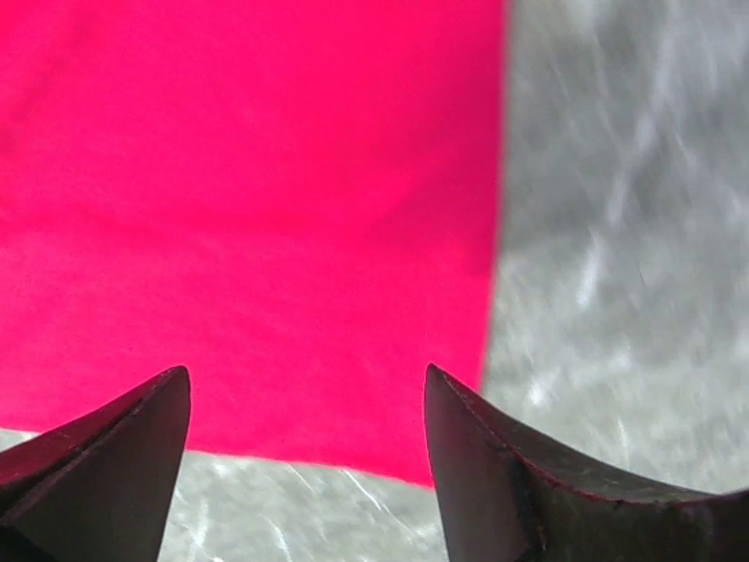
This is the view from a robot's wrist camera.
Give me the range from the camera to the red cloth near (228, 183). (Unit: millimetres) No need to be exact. 184mm.
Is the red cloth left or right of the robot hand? Left.
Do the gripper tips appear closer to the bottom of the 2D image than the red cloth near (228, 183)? Yes.
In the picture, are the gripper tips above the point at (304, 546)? Yes.
